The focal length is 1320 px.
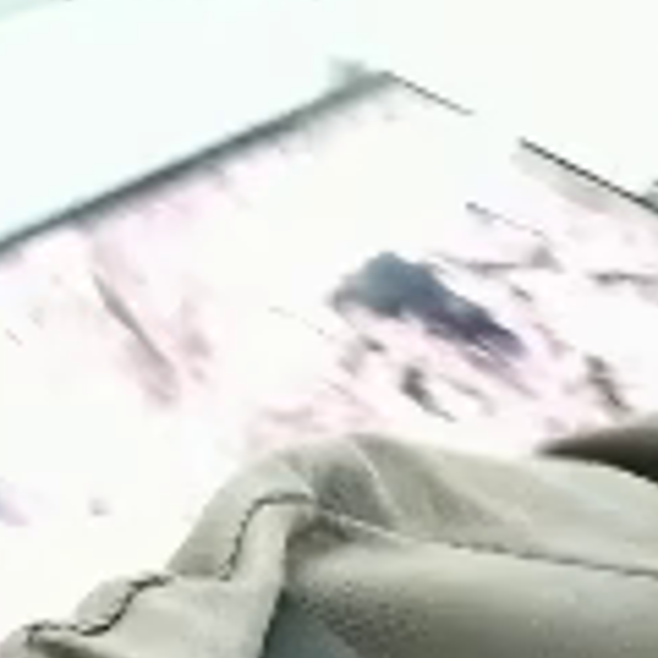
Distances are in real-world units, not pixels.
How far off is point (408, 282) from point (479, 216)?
141 millimetres

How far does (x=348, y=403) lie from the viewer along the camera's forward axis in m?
1.080

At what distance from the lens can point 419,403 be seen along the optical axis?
42.96 inches

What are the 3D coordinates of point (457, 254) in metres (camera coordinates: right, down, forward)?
(0.121, -0.069, 1.262)

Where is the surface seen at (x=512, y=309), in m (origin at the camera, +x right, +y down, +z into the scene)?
(0.164, -0.017, 1.204)

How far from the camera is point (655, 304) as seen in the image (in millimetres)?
1239

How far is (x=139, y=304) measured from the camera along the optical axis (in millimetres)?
1146

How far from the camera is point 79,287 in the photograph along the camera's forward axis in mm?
1156

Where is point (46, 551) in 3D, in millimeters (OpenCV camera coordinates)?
(-202, 159, 923)

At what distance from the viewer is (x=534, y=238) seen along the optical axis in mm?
1298

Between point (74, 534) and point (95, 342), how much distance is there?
0.213 m

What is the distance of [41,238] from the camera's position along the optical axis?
3.966ft

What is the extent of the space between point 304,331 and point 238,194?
0.216 metres

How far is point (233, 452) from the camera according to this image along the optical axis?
1022 millimetres

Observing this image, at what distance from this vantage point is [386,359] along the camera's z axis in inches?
44.45

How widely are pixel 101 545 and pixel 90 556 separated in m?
0.013

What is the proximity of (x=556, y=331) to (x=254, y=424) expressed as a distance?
30.4 centimetres

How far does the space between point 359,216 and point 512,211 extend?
0.158 metres
